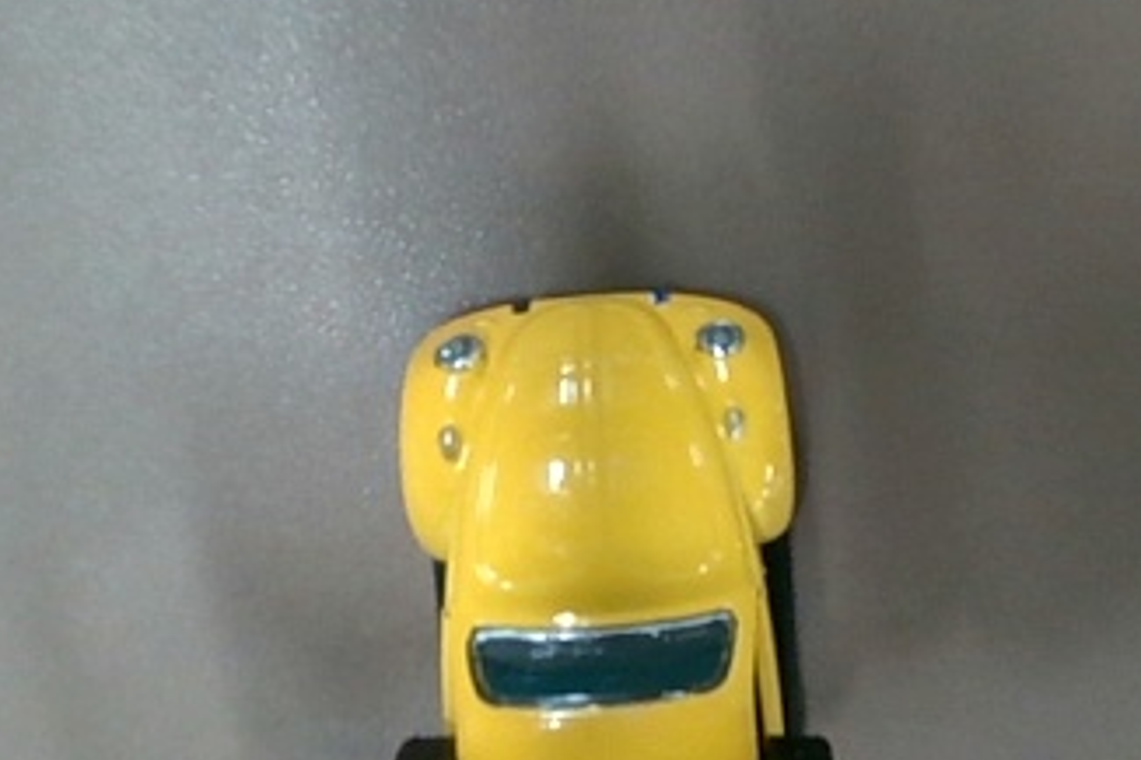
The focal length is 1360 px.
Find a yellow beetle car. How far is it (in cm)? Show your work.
Pixel: (596, 460)
Edges: (447, 715), (779, 698)
Apparent size = √((779 - 447)² + (715 - 698)²) = 332 px
Real size ≈ 3.8 cm
Distance = focal length · real size / apparent size = 1360 · 3.8 / 332 = 15.6 cm
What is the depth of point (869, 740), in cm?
18.4
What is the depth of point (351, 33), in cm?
16.9
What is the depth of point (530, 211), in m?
0.173
